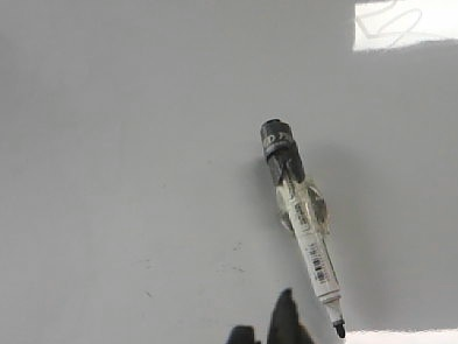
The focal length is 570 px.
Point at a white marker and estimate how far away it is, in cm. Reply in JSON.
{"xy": [302, 208], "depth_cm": 34.1}
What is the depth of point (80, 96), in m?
0.394
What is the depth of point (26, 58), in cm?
40.3
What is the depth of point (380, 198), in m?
0.364
